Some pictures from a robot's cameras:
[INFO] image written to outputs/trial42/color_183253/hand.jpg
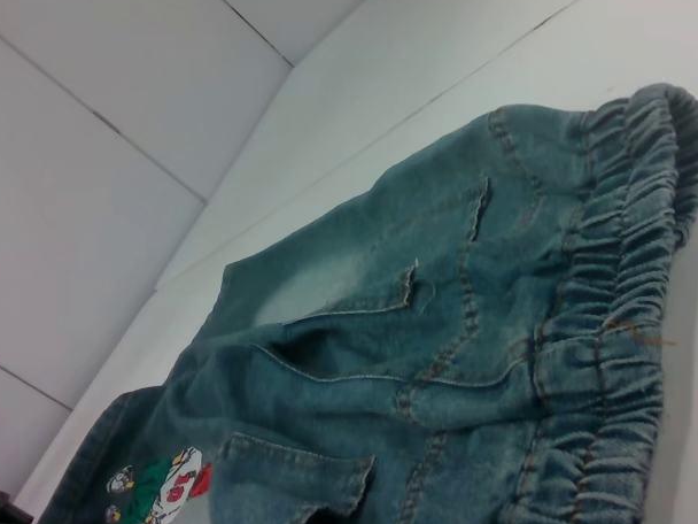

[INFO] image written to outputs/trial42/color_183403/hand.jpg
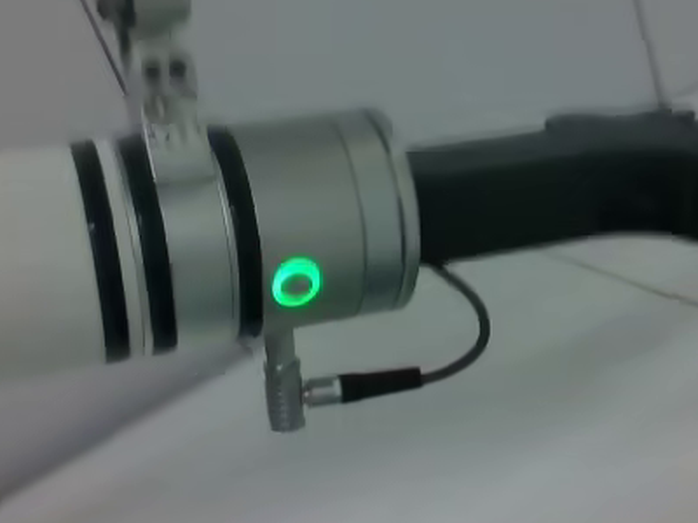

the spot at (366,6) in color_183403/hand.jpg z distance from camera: 709 millimeters.
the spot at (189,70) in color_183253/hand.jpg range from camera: 1184 millimeters.
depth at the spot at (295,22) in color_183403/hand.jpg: 691 millimeters.
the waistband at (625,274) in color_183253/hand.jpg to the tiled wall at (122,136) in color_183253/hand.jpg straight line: 954 millimeters.
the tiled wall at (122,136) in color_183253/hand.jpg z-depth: 1075 millimeters.
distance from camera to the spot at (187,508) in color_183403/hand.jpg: 593 millimeters.
